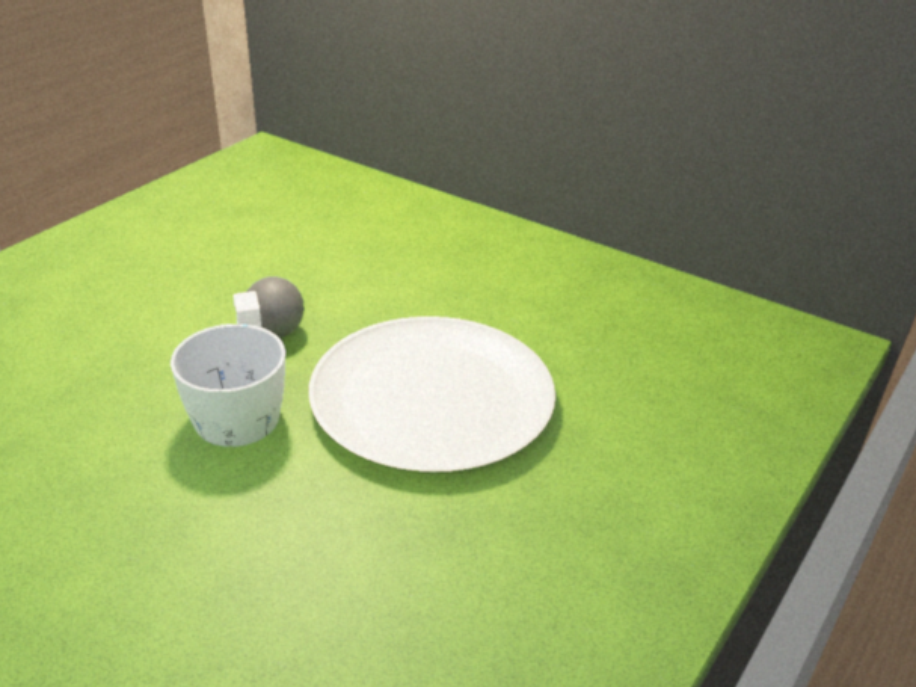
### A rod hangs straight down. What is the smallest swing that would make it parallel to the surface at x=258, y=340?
3°

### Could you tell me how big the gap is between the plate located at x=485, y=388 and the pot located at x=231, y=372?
26 mm

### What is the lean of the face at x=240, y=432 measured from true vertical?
12°

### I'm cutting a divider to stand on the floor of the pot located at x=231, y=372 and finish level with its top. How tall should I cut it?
72 mm

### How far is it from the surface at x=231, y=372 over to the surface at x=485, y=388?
253 mm

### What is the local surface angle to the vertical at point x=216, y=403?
4°

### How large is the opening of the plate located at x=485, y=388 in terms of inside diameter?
232 mm

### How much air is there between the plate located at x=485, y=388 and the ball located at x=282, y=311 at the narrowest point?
51 mm

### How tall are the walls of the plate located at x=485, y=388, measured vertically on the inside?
15 mm

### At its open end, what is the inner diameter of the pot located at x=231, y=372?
99 mm

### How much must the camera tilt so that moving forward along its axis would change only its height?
54°

